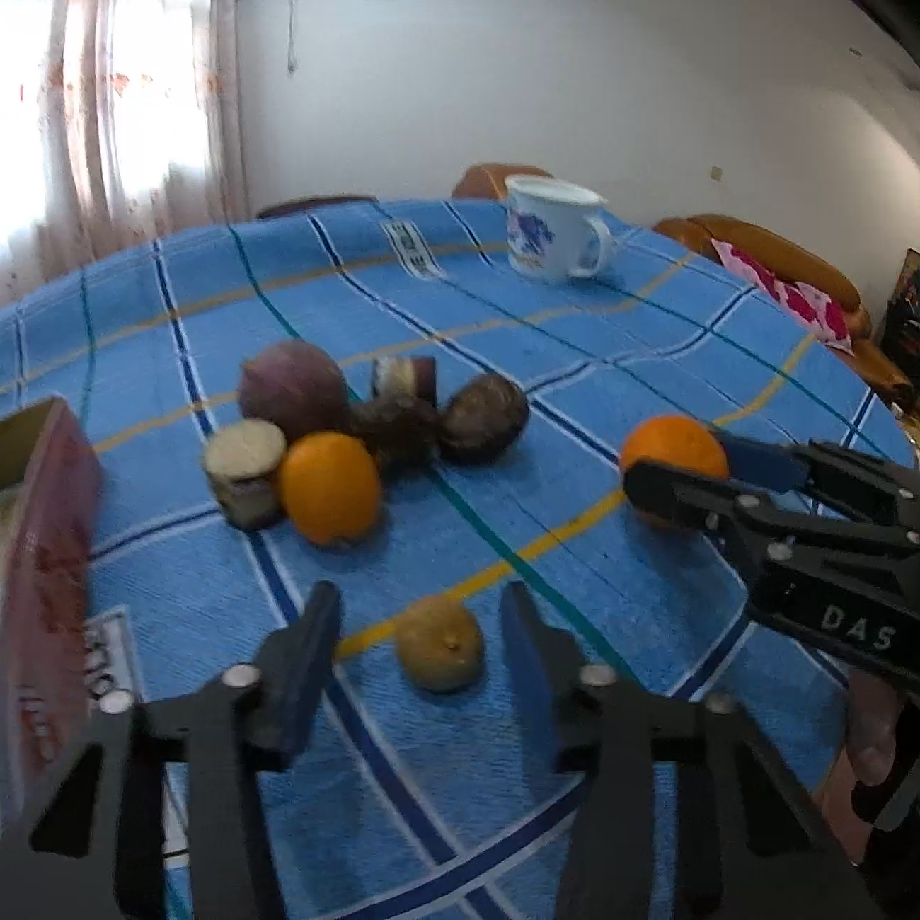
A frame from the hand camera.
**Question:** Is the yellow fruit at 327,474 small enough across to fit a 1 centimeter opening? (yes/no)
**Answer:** No

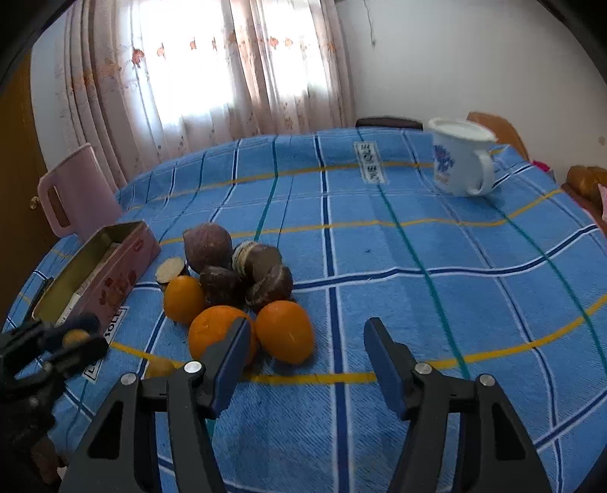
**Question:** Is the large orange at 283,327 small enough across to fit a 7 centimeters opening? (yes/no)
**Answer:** Yes

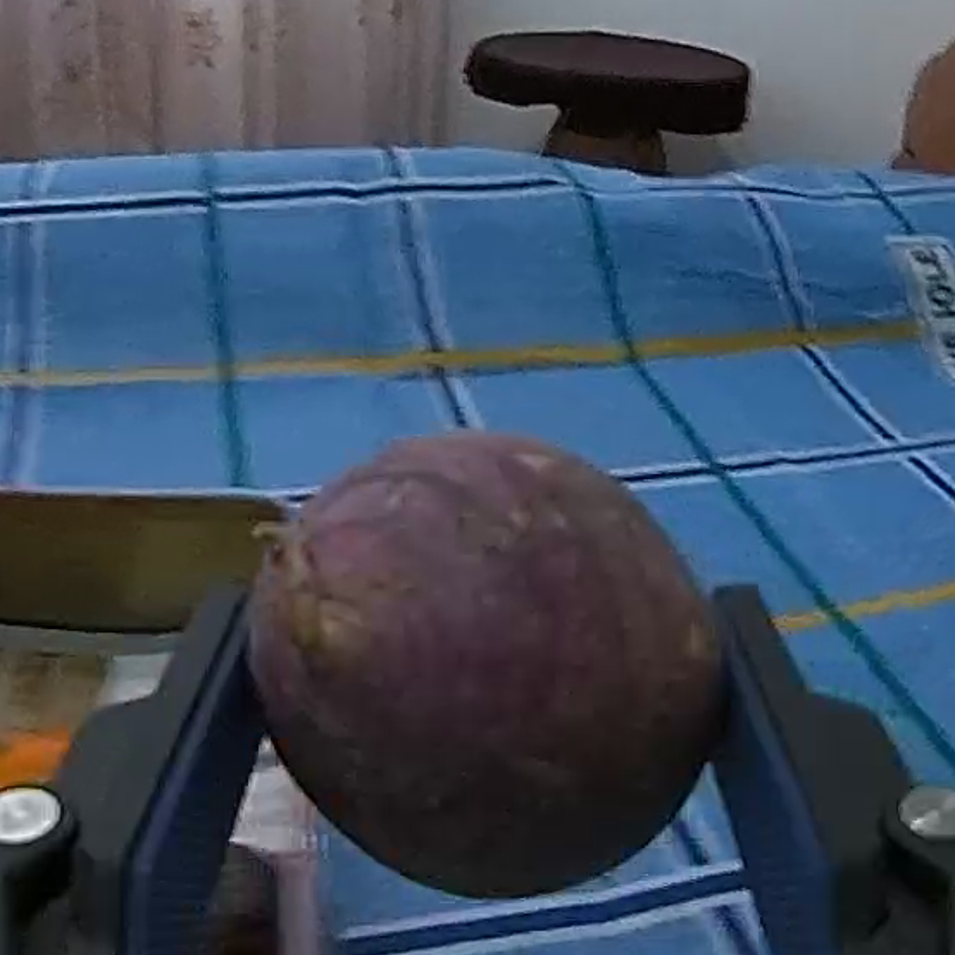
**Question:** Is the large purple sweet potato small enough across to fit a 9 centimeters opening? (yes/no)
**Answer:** Yes

